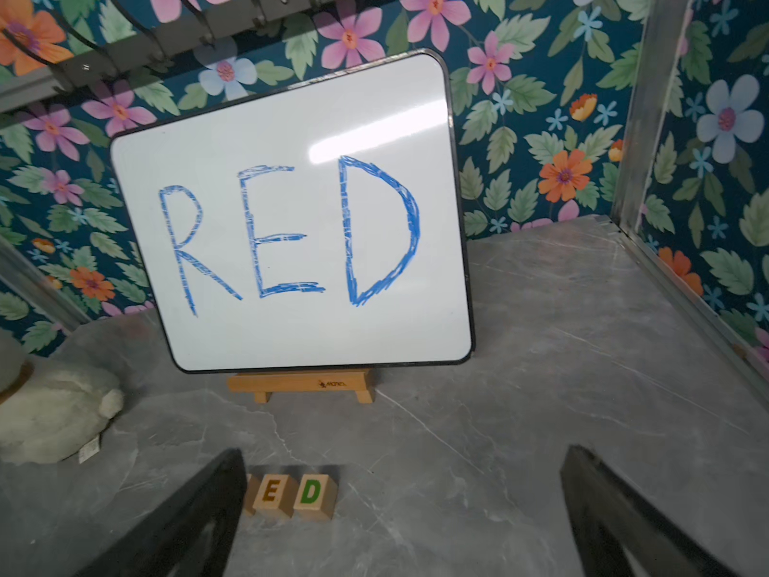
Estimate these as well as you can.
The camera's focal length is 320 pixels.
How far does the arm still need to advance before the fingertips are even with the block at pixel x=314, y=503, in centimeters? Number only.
12.8

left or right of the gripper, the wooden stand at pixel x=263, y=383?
left

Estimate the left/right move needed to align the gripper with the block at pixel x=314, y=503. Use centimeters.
left by 8.0

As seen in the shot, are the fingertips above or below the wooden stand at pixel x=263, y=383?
below

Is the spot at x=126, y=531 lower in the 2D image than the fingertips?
yes

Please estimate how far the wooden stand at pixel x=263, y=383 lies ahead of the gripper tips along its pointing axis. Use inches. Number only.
9.7

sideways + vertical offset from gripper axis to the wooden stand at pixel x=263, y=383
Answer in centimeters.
left by 16.8 and down by 20.1

